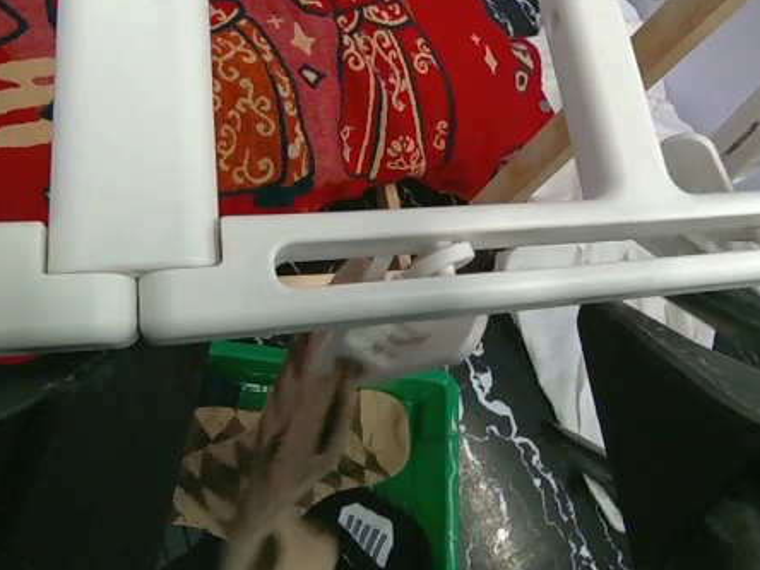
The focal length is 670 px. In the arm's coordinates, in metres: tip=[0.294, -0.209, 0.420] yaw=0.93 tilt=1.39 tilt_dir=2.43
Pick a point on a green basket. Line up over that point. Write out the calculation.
Green basket: at (425, 488)
Where the gripper would land: (397, 306)
Error right in the picture: about 0.163 m
Error up in the picture: about 0.012 m, after correcting for the viewing angle (in raw pixels, the point is below the landing spot)
Picture right, in the arm's axes = (cos(yaw), sin(yaw)) = (cos(0.93), sin(0.93)) = (0.598, 0.802)
Picture up, in the arm's axes = (-sin(yaw), cos(yaw)) = (-0.802, 0.598)
Move = error right * picture right + error up * picture up = 0.163 * (0.598, 0.802) + 0.012 * (-0.802, 0.598) = (0.088, 0.138) m
Goal = tip + move = (0.294, -0.209) + (0.088, 0.138) = (0.382, -0.071) m
Length of the move = sqrt(0.088^2 + 0.138^2) = 0.164 m
Lined up before the move (within 0.02 m)? 0.164 >= 0.02, so no
